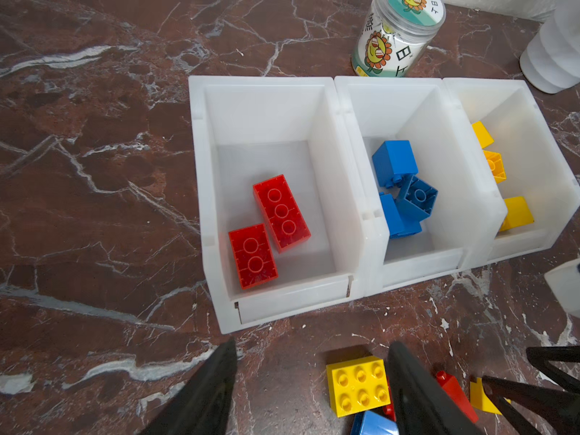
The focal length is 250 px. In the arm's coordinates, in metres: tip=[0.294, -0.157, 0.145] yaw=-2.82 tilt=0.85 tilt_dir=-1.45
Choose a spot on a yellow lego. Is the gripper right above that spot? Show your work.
Yellow lego: pixel (357, 382)
Going straight down, the gripper lands at: (274, 334)
Gap right in the picture ≈ 0.069 m
Gap up in the picture ≈ -0.036 m
Picture right, in the arm's axes = (cos(yaw), sin(yaw)) = (cos(-2.82), sin(-2.82)) = (-0.949, -0.316)
Picture up, in the arm's axes = (-sin(yaw), cos(yaw)) = (0.316, -0.949)
Move = gap right * picture right + gap up * picture up = 0.069 * (-0.949, -0.316) + (-0.036) * (0.316, -0.949) = (-0.077, 0.012) m
Goal = tip + move = (0.294, -0.157) + (-0.077, 0.012) = (0.217, -0.145) m
Length of the move = sqrt((-0.077)^2 + 0.012^2) = 0.078 m
Lined up (within 0.02 m)? 0.078 >= 0.02, so no
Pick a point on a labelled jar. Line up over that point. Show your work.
Labelled jar: pixel (403, 23)
Going straight down, the gripper lands at: (274, 334)
Gap right in the picture ≈ 0.116 m
Gap up in the picture ≈ 0.287 m
Picture right, in the arm's axes = (cos(yaw), sin(yaw)) = (cos(-2.82), sin(-2.82)) = (-0.949, -0.316)
Picture up, in the arm's axes = (-sin(yaw), cos(yaw)) = (0.316, -0.949)
Move = gap right * picture right + gap up * picture up = 0.116 * (-0.949, -0.316) + 0.287 * (0.316, -0.949) = (-0.019, -0.309) m
Goal = tip + move = (0.294, -0.157) + (-0.019, -0.309) = (0.275, -0.466) m
Length of the move = sqrt((-0.019)^2 + (-0.309)^2) = 0.310 m
Lined up before moving (within 0.02 m)? 0.310 >= 0.02, so no
